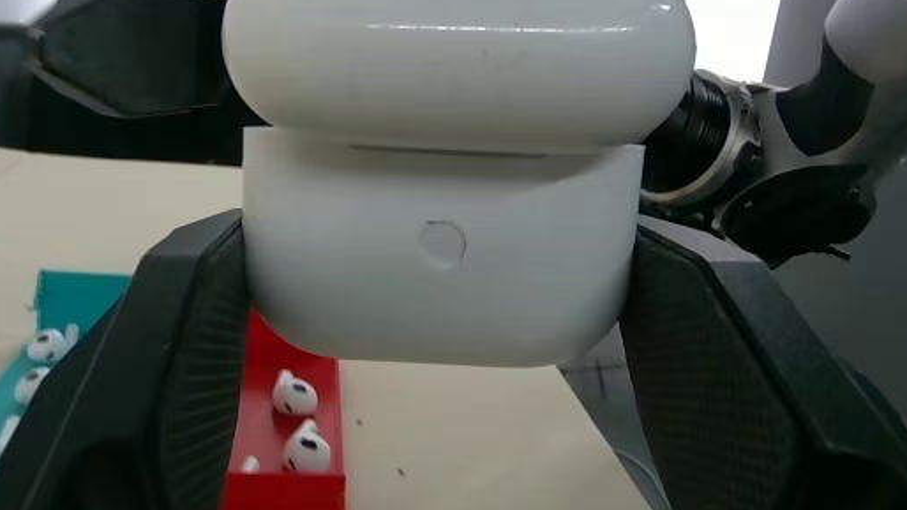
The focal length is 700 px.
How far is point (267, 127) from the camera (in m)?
0.088
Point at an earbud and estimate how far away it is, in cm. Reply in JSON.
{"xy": [306, 450], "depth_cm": 22.3}
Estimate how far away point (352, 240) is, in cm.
8.4
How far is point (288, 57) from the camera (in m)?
0.076
